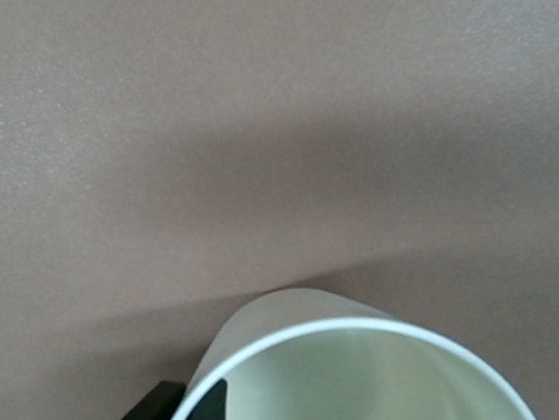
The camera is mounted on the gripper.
Operator: Can you tell how far the spot at pixel (339, 381) is from the camera? (in m)
Robot: 0.196
Operator: Which is the more distant of the spot at pixel (160, 244) and the spot at pixel (197, 389)?
Robot: spot at pixel (160, 244)
Operator: How far away from the viewer does the spot at pixel (97, 308) sit? (in m)
Robot: 0.183
Operator: The spot at pixel (369, 403) — depth? (in m)
Robot: 0.198
Operator: Depth of the spot at pixel (327, 375) from the viewer? (in m)
Robot: 0.194
Operator: Can you measure the spot at pixel (327, 375) to the spot at pixel (97, 308)? (in m)
Robot: 0.075
